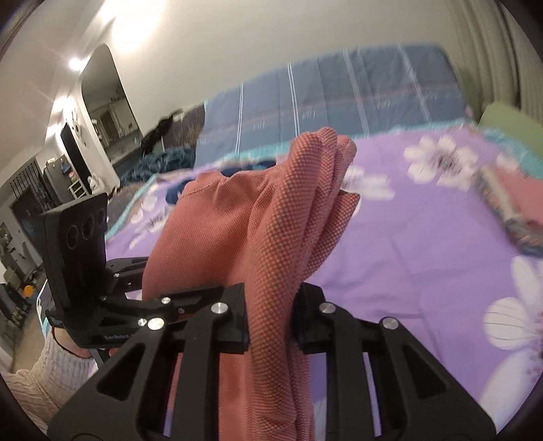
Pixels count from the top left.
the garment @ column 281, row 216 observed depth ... 8.2 centimeters.
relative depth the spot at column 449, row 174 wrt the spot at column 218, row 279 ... 22.4 centimeters.
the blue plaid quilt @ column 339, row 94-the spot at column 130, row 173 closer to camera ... The blue plaid quilt @ column 339, row 94.
